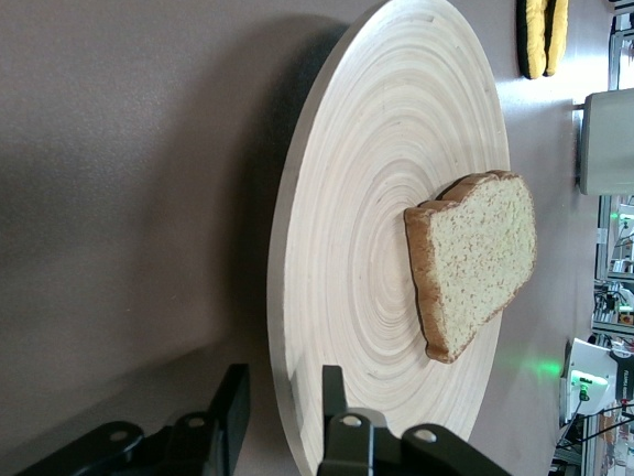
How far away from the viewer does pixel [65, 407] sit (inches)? approx. 5.2 inches
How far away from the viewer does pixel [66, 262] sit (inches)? approx. 5.1 inches
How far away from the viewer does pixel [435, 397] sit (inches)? approx. 12.4 inches
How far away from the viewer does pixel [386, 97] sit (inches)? approx. 9.1 inches
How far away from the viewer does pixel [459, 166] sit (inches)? approx. 12.9 inches
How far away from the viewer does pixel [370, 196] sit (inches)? approx. 9.6 inches
